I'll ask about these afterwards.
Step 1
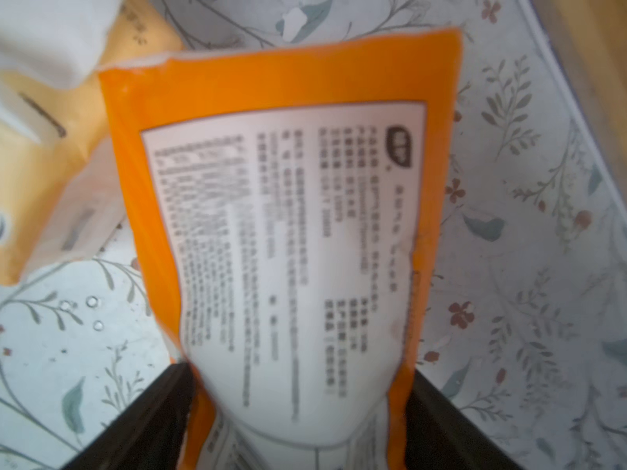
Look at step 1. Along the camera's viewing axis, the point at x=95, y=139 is 7.3 centimetres out.
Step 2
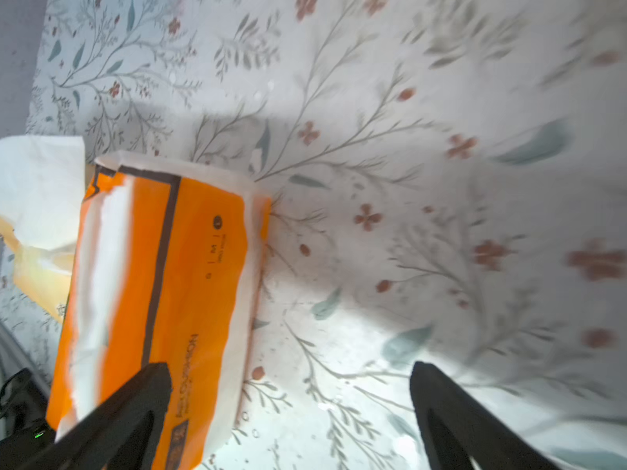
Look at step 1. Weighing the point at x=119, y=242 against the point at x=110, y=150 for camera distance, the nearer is the point at x=110, y=150.
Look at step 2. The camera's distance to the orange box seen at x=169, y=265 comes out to 11.0 centimetres.
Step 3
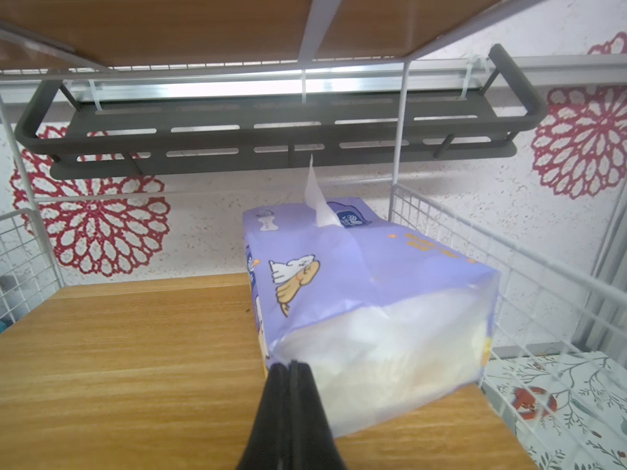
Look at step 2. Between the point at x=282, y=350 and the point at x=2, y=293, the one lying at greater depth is the point at x=2, y=293.
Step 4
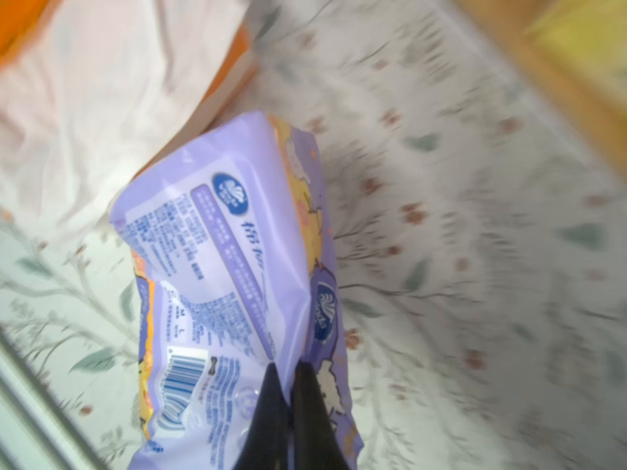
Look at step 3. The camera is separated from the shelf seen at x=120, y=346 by 16.7 centimetres.
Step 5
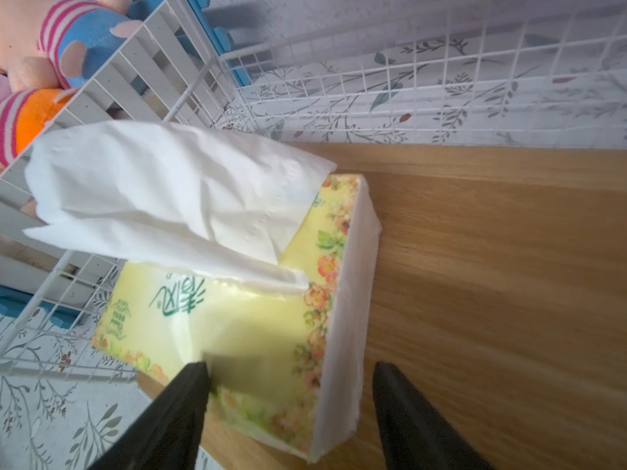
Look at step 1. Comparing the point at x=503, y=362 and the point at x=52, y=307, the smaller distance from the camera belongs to the point at x=52, y=307.
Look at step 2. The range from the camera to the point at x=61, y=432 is 12.5 centimetres.
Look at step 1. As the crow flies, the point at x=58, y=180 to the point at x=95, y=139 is 1.6 centimetres.
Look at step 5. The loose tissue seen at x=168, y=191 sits 10.2 centimetres from the camera.
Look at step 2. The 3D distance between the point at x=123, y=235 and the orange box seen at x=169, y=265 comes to 2.4 centimetres.
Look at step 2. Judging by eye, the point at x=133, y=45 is 23.9 centimetres from the camera.
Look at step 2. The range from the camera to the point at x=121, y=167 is 11.9 centimetres.
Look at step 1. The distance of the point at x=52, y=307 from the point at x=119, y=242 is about 4.5 centimetres.
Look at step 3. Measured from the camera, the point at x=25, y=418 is 12.4 centimetres away.
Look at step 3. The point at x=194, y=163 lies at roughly 25.8 centimetres from the camera.
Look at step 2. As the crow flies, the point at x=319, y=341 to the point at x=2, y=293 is 47.7 centimetres.
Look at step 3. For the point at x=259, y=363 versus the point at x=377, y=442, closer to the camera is the point at x=377, y=442.
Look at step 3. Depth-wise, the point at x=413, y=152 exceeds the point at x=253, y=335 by 10.3 centimetres.
